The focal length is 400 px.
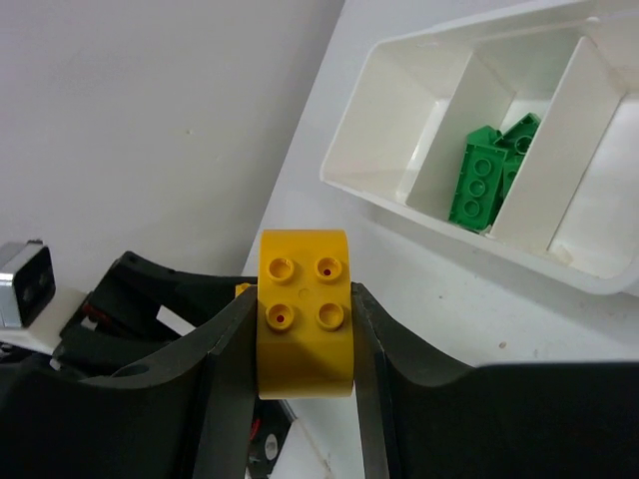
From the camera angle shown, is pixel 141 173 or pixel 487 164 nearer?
pixel 487 164

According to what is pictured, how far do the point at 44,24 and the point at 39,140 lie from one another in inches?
6.64

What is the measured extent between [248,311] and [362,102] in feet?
1.041

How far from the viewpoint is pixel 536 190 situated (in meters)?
0.241

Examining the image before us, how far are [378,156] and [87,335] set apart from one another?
0.982 feet

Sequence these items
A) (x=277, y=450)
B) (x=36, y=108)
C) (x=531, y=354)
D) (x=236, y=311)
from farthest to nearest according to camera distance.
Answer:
1. (x=36, y=108)
2. (x=277, y=450)
3. (x=531, y=354)
4. (x=236, y=311)

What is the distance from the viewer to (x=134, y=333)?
0.931 feet

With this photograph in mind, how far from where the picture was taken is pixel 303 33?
29.44 inches

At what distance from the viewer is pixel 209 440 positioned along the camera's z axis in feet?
0.240

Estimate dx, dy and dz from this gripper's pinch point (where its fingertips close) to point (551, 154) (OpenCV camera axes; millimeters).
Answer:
(145, -73, 88)

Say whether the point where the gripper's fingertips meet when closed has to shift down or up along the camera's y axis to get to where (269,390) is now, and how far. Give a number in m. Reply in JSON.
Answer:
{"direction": "down", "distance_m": 0.029}

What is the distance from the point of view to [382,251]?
0.421 m

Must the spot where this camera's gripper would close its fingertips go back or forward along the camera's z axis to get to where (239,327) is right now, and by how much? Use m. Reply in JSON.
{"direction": "back", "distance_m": 0.048}

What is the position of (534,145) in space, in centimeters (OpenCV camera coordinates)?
(12.4, -5.7, 22.8)

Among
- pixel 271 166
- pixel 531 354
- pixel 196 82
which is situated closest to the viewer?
pixel 531 354

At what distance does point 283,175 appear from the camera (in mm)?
709

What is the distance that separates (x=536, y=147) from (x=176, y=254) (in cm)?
68.0

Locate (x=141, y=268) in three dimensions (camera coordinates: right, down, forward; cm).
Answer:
(-14.0, 2.1, 30.6)

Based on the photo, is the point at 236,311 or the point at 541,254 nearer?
the point at 236,311

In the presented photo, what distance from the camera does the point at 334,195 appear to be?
539 mm

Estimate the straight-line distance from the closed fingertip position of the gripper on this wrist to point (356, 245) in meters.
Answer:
0.319

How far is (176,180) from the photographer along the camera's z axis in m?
0.724

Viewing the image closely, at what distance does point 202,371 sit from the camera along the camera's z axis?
0.073 meters

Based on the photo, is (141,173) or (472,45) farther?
(141,173)

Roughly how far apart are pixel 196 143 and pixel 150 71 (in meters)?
0.136

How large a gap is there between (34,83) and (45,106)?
3.4 centimetres

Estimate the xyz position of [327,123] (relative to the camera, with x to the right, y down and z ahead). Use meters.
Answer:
(0.011, -0.186, 0.617)
